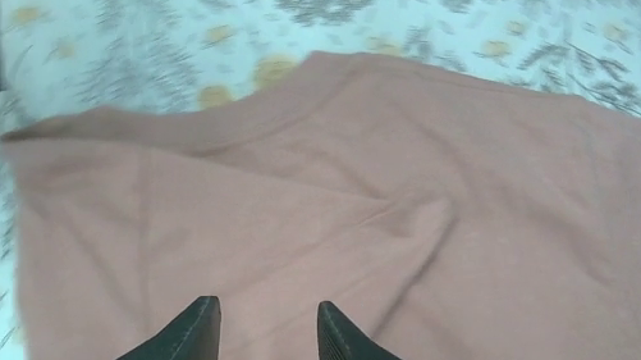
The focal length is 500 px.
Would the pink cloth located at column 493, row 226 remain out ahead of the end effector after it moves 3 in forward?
yes
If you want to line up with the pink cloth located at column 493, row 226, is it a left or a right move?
right
